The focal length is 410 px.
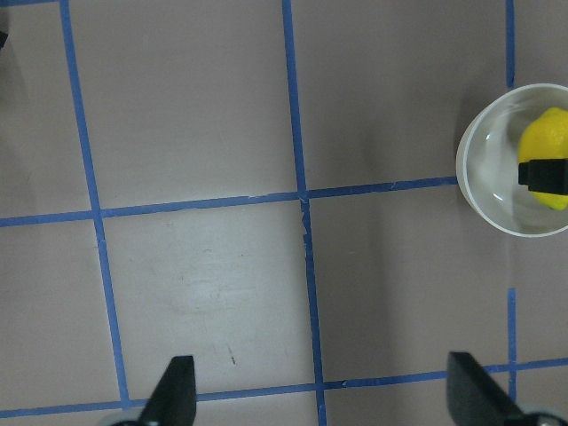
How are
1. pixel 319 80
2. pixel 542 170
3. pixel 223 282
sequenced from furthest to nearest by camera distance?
pixel 223 282 → pixel 319 80 → pixel 542 170

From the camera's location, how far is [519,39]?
45.4cm

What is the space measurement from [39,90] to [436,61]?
0.44 meters

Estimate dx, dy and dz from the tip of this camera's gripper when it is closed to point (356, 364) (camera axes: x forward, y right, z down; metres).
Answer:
(0.347, 0.074, 0.127)

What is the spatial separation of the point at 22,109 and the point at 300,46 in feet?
1.04

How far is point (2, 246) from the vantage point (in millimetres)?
480

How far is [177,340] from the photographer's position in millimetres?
500

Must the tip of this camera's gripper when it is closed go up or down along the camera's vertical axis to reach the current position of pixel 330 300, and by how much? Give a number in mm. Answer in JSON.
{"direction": "down", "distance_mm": 46}

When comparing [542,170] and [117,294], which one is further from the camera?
[117,294]

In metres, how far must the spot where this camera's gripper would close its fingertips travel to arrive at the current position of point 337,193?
0.33

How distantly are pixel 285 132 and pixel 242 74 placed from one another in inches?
3.08

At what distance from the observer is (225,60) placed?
45.3 cm

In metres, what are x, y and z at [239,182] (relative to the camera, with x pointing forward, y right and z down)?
(0.473, -0.054, -0.037)

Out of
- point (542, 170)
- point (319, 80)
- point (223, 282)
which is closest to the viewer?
point (542, 170)

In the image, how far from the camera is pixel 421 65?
456mm

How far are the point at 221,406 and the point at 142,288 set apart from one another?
0.580 ft

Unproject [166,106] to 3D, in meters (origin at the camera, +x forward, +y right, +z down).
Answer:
(0.459, -0.134, -0.120)

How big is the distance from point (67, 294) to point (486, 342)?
51.0cm

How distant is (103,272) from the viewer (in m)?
0.49

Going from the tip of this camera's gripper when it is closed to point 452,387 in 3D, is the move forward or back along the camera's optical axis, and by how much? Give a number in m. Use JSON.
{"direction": "back", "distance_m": 0.020}

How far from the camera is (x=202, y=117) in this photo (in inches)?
18.18

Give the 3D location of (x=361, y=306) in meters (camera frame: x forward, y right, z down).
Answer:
(0.496, 0.091, 0.111)

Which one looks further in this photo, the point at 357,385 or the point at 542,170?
the point at 357,385

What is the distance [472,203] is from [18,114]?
0.50m

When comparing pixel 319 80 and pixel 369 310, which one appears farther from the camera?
pixel 369 310

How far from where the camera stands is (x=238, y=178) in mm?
472

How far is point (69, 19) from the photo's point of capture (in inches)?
17.53
